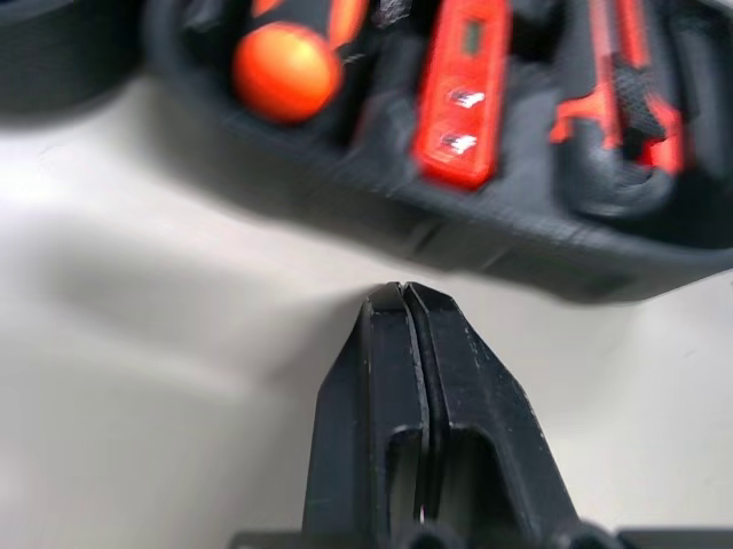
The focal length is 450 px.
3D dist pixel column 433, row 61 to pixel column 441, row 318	0.061m
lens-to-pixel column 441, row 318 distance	0.076m
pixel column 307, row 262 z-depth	0.102m
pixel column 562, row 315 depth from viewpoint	0.113m
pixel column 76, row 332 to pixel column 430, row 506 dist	0.073m
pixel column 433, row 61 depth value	0.101m
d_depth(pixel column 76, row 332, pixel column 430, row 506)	0.023m
